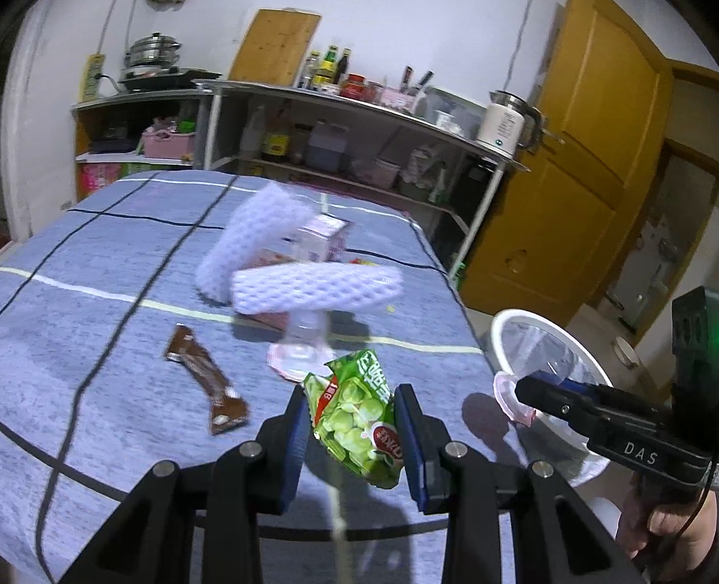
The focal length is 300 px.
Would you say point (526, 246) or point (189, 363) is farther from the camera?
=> point (526, 246)
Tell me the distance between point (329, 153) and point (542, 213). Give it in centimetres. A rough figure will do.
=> about 96 centimeters
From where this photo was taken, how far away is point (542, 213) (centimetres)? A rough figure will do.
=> about 111 centimeters
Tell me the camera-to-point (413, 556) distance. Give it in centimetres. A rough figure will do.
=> about 11 centimeters
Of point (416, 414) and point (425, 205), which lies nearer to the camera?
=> point (416, 414)
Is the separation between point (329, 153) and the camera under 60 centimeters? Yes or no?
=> no
